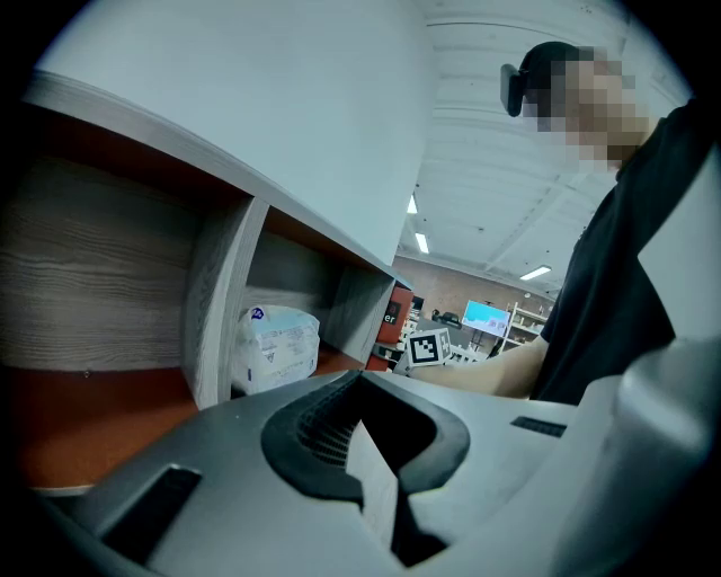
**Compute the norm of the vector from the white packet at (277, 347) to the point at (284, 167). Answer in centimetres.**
Roughly 24.9 centimetres in a straight line.

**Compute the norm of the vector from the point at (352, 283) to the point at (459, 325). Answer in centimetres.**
Roughly 358.8 centimetres in a straight line.

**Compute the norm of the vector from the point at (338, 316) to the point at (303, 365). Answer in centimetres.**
Roughly 18.8 centimetres in a straight line.

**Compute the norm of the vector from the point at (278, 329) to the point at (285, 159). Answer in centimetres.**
Roughly 24.0 centimetres in a straight line.

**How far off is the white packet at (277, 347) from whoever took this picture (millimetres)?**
It's roughly 200 millimetres from the lens.

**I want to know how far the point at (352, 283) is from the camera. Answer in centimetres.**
Looks like 40.3 centimetres.

